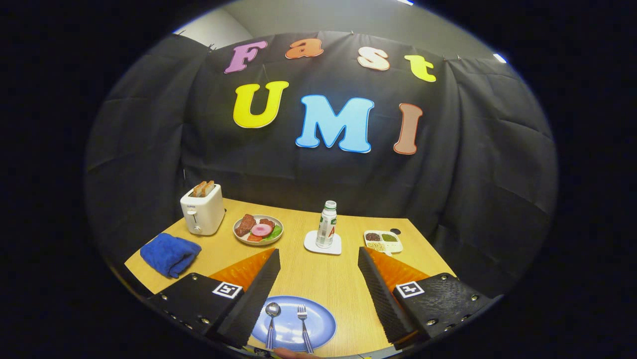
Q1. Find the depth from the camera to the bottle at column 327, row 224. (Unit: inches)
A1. 20.7

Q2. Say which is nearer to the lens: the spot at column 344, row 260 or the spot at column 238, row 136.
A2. spot at column 344, row 260

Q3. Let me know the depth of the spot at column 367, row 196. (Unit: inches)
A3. 31.0

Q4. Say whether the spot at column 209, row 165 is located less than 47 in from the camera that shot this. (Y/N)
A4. Y

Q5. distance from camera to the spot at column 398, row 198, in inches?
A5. 30.8

